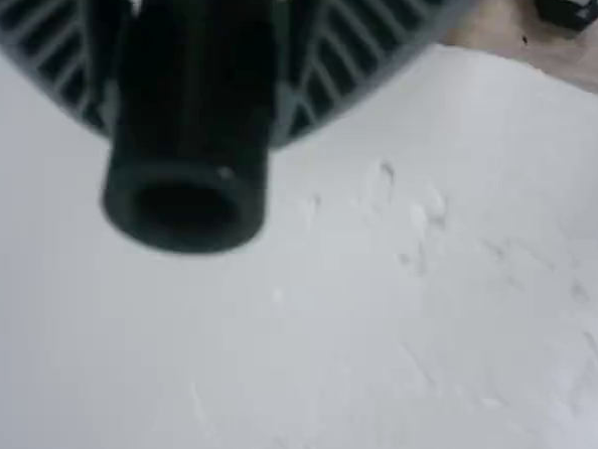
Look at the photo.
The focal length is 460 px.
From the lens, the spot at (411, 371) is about 0.274 m away.
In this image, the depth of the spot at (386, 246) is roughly 0.256 m.
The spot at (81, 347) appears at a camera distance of 0.259 m.
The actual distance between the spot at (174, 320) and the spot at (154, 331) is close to 0.013 m.
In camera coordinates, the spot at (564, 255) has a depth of 0.265 m.
